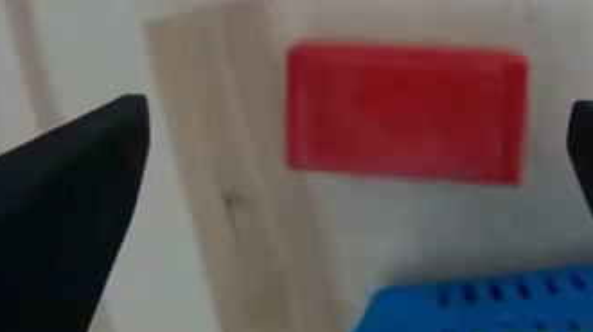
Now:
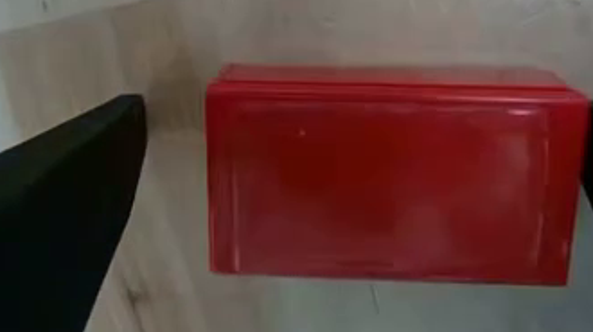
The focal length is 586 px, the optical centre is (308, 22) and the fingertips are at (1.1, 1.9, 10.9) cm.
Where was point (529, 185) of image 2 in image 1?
[491, 117]
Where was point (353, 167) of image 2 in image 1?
[375, 102]
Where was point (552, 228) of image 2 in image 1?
[508, 147]
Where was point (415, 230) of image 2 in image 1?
[418, 144]
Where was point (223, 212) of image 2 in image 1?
[294, 129]
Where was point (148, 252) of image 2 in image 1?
[238, 168]
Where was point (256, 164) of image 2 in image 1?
[311, 98]
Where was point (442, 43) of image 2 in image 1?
[438, 28]
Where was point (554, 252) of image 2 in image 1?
[510, 162]
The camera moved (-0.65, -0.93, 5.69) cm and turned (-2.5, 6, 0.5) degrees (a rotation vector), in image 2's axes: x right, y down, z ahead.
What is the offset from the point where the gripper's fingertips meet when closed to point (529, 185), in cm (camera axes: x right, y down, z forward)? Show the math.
Match in image 1: (491, 117)
Lens distortion: small
With the camera's turn undone = (491, 117) rotated by (2.5, -6, -0.5) degrees = (425, 87)
Disparity in x = 425 - 529 = -104 px
Pixels from centre = 425 - 308 = 117 px
Depth = (focal length · move right - pixels from centre · move ahead) / disparity = (586 · (-0.65) - 117 · 5.69) / (-104) = (-380.9 - 665.73) / (-104) = -1046.63 / (-104) = 10.1 cm
Right of the camera = (x - centre x) · depth / focal length = (529 - 308) · 10.1 / 586 = 3.8 cm
Down from the camera = (y - centre y) · depth / focal length = (185 - 22) · 10.1 / 586 = 2.8 cm
From the fingertips = (right, down, depth) - fingertips = (3.8, 2.8, 10.1) - (1.1, 1.9, 10.9) = (2.7, 0.9, -0.8) cm
Is that point where the fingertips would close? maybe
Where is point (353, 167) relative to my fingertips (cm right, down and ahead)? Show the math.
Match in image 1: (375, 102)
Lens distortion: small
With the camera's turn undone = (375, 102) rotated by (2.5, -6, -0.5) degrees = (314, 75)
Disparity in y = 75 - 167 = -92 px
Pixels from centre = 75 - 22 = 53 px
Depth = (focal length · move down - pixels from centre · move ahead) / disparity = (586 · (-0.93) - 53 · 5.69) / (-92) = (-544.98 - 301.57) / (-92) = -846.55 / (-92) = 9.2 cm
Right of the camera = (x - centre x) · depth / focal length = (353 - 308) · 9.2 / 586 = 0.7 cm
Down from the camera = (y - centre y) · depth / focal length = (167 - 22) · 9.2 / 586 = 2.3 cm
From the fingertips = (right, down, depth) - fingertips = (0.7, 2.3, 9.2) - (1.1, 1.9, 10.9) = (-0.4, 0.4, -1.7) cm
Is that point where the fingertips would close? yes
